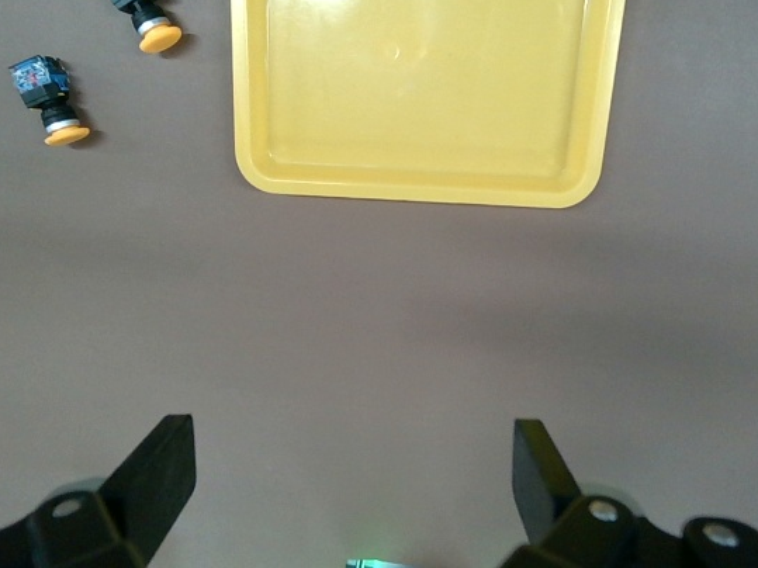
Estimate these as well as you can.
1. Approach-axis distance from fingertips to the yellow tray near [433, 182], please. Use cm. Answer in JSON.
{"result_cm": 36.5}
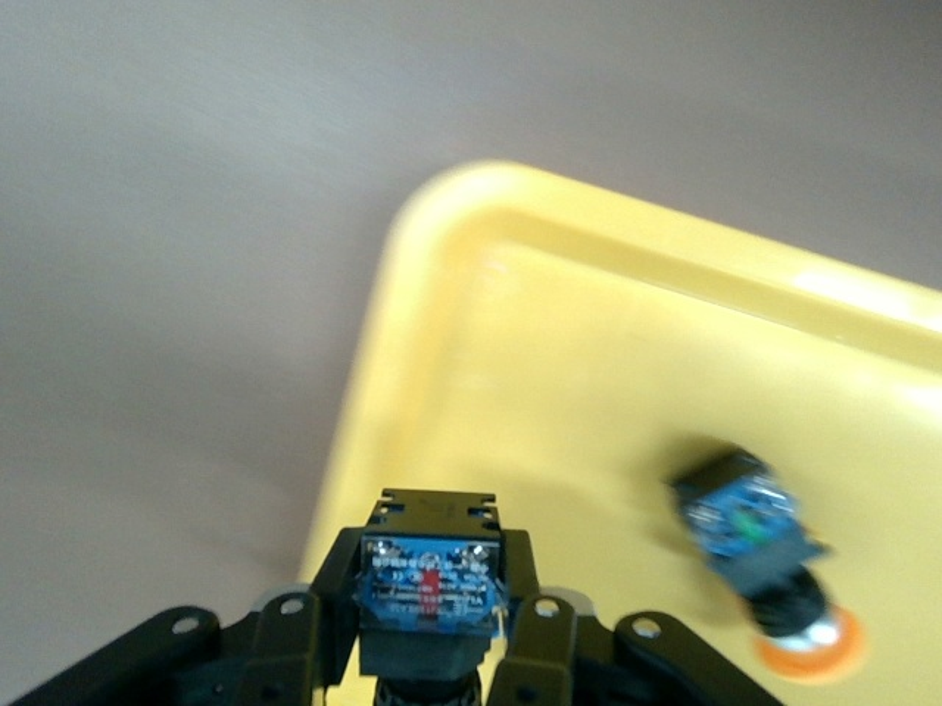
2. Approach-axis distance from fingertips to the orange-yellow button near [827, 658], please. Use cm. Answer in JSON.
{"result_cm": 4.0}
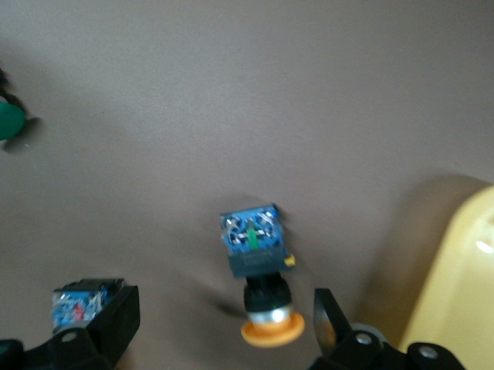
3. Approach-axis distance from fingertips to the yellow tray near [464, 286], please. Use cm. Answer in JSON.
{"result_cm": 2.5}
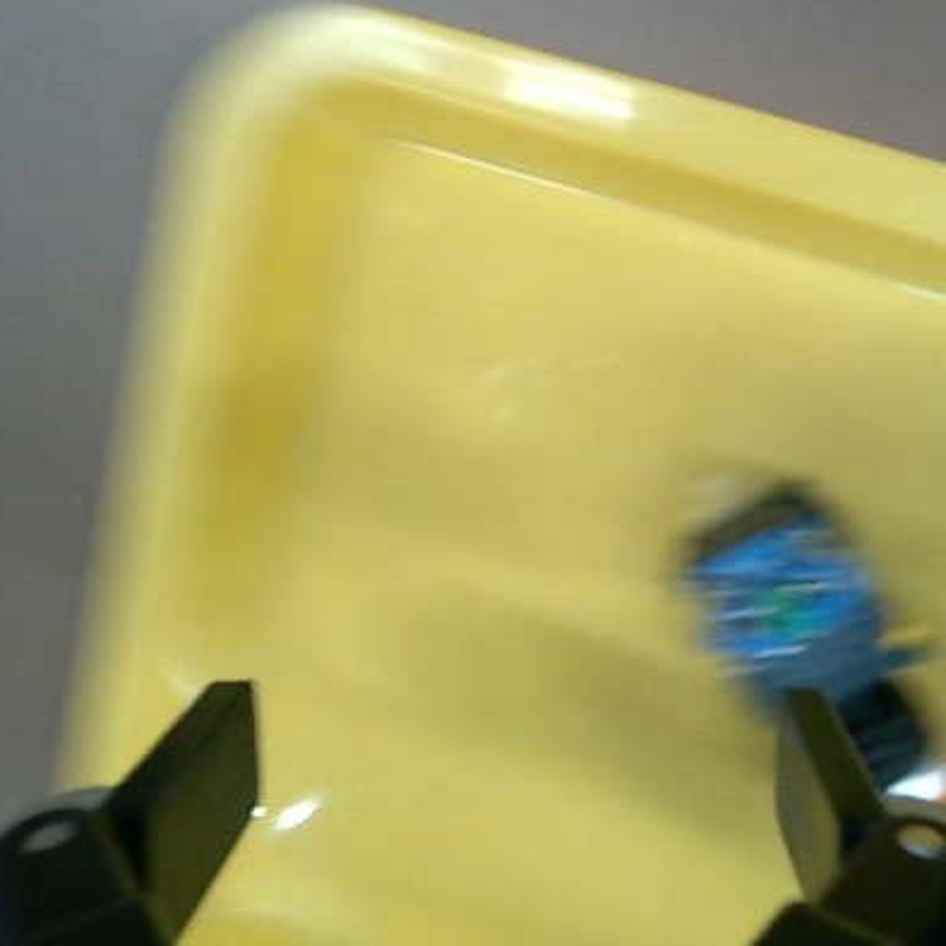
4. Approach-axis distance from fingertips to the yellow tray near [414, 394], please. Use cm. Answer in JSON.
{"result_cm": 6.8}
